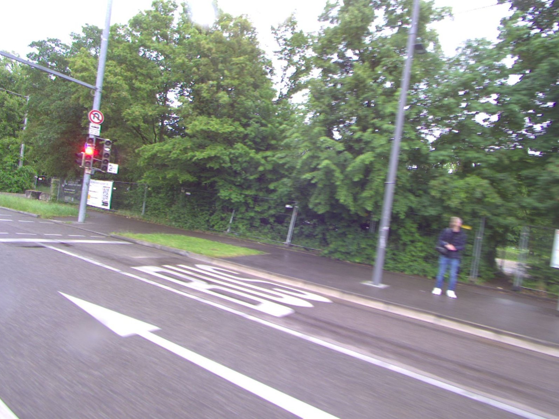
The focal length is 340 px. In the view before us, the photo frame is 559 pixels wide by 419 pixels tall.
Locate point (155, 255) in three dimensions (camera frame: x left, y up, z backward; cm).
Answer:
(347, -125, -981)

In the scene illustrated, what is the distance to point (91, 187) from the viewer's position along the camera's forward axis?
23.9 meters

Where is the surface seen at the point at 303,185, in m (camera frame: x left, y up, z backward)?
(-1.14, 1.08, -16.44)

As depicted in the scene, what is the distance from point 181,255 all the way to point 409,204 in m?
7.47

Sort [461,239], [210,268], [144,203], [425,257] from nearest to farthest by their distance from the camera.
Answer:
1. [461,239]
2. [210,268]
3. [425,257]
4. [144,203]

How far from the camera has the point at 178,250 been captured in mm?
10626

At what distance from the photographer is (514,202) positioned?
35.1 ft

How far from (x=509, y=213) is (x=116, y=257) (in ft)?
36.8

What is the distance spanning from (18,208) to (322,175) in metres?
15.8

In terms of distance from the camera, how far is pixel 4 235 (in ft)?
32.4

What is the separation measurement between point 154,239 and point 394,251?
8535mm

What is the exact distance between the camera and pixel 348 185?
1140 cm

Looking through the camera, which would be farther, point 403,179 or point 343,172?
point 343,172

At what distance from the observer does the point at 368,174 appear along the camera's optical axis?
13.2 metres

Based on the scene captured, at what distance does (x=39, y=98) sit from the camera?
872 inches

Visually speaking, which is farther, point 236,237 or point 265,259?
point 236,237

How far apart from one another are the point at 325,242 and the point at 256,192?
4.04 meters

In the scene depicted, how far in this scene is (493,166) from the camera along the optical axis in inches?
480

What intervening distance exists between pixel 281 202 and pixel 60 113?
14.6 m

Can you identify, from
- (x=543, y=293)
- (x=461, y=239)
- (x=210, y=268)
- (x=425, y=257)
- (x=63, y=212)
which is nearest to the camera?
(x=461, y=239)

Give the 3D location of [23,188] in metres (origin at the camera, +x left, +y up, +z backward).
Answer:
(25.72, 2.01, -35.87)

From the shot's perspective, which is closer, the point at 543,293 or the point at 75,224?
the point at 543,293

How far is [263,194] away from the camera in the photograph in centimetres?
1599
